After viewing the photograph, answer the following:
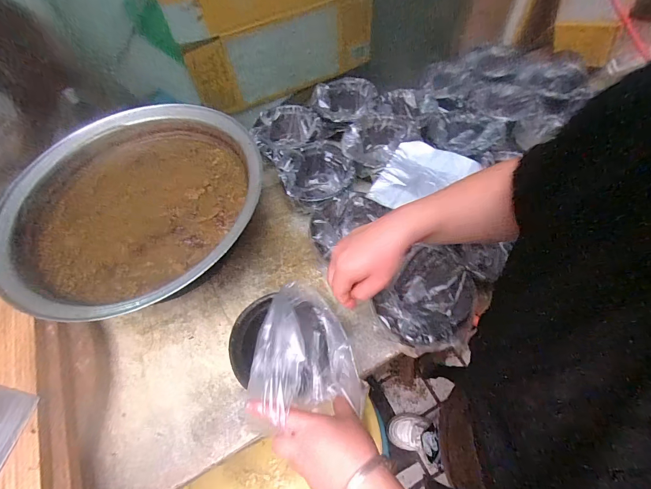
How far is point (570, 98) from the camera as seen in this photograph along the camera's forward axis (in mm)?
804

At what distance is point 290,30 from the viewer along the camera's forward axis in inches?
36.87

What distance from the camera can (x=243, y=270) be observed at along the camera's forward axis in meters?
0.663

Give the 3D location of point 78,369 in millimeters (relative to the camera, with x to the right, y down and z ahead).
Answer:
(-415, 209, 542)

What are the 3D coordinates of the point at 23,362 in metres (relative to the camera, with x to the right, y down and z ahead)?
(-0.470, 0.183, 0.502)

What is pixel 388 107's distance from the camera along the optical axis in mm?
794

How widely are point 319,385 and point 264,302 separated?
0.529ft

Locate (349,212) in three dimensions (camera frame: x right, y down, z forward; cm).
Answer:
(4.7, -6.2, 64.0)

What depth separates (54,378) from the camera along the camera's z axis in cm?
51.4

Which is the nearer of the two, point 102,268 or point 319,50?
point 102,268

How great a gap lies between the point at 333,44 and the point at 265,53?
9.43 inches

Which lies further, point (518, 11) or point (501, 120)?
point (518, 11)

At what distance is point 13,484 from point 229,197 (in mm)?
495

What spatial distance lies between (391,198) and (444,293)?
7.84 inches

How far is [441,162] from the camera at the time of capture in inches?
25.98

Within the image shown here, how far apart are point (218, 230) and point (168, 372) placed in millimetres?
265

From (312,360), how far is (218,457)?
0.235 metres

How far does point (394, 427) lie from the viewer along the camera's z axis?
111.7cm

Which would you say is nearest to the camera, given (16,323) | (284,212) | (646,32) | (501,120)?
(16,323)

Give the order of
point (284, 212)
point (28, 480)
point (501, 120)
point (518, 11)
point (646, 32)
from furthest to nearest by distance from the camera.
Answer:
1. point (646, 32)
2. point (518, 11)
3. point (501, 120)
4. point (284, 212)
5. point (28, 480)

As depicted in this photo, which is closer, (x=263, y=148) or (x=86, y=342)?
(x=86, y=342)

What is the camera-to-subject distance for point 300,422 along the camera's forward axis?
345mm

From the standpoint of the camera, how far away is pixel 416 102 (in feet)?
2.936
